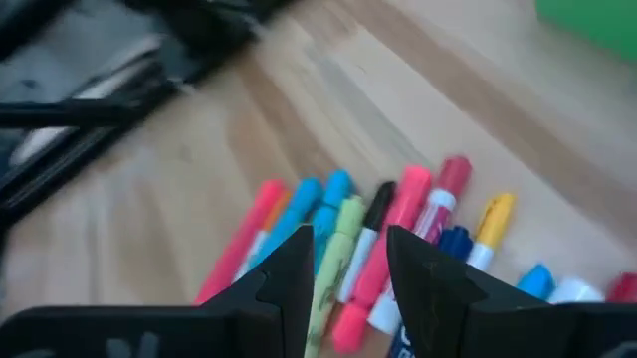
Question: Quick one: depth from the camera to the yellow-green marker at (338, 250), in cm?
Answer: It's roughly 21.8 cm from the lens.

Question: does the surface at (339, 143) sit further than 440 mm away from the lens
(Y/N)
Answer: N.

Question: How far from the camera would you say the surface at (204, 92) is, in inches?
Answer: 14.7 in or so.

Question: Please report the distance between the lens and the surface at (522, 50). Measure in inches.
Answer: Around 9.5 in.

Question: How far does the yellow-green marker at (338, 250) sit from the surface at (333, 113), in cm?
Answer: 12.6 cm

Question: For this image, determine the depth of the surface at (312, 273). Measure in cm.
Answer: Estimated at 9.3 cm.

